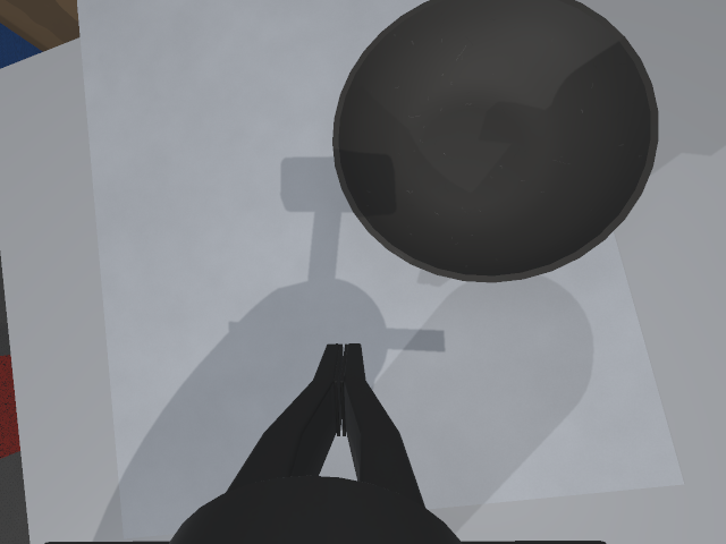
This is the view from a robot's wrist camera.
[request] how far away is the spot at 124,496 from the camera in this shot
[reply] The depth is 7.1 inches.
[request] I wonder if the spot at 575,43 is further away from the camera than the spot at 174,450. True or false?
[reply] false
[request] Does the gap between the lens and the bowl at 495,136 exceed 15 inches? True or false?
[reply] false
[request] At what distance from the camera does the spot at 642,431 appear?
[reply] Roughly 5.8 inches from the viewpoint.
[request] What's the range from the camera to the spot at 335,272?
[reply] It's roughly 6.9 inches from the lens.
